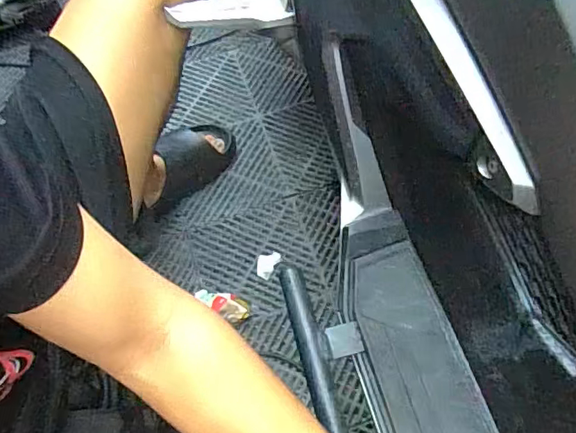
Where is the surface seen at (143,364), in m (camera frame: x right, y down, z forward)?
(-0.095, 0.097, 0.329)

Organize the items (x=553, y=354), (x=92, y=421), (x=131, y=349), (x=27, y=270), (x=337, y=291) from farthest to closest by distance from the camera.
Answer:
(x=337, y=291), (x=92, y=421), (x=553, y=354), (x=131, y=349), (x=27, y=270)

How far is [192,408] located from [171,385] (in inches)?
0.87

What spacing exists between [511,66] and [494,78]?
0.015 m

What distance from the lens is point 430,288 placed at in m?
0.498

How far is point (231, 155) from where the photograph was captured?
37.86 inches

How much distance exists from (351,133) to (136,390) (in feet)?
0.981

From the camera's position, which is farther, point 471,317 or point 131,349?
point 471,317

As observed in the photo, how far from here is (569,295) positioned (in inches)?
13.50

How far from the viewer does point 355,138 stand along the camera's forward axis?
0.493 meters

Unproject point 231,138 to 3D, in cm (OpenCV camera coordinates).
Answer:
(-10.9, -15.1, 97.4)

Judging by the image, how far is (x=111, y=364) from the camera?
1.080 feet

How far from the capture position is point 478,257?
43.0 centimetres

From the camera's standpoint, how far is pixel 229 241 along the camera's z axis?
89.8cm

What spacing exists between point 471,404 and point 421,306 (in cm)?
9.7

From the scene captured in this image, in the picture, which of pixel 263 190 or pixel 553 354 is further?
pixel 263 190

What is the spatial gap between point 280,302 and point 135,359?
1.709 feet

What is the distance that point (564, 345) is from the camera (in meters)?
0.355

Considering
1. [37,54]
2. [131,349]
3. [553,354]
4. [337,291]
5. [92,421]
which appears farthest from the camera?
[337,291]

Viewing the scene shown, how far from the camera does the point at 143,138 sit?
0.690 meters

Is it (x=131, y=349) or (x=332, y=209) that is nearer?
(x=131, y=349)

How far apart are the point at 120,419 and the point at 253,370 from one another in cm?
16.8

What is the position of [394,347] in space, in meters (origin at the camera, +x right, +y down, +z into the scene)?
(0.101, 0.124, 0.475)
